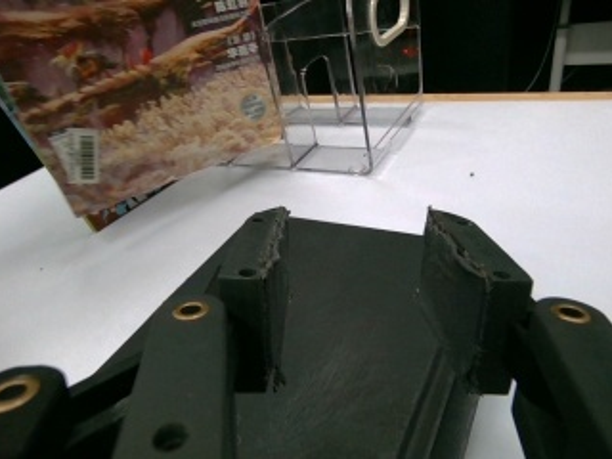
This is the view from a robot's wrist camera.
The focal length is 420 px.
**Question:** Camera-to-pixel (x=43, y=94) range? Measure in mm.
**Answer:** 310 millimetres

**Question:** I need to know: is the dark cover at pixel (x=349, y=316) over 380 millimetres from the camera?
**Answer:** No

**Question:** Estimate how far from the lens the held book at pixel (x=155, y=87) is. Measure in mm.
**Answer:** 339 millimetres

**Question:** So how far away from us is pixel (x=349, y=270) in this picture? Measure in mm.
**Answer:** 203 millimetres

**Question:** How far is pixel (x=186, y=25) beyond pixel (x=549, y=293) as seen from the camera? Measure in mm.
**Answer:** 120 millimetres

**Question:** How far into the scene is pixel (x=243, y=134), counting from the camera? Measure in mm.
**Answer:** 386 millimetres

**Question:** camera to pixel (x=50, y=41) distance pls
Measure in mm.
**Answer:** 300 millimetres

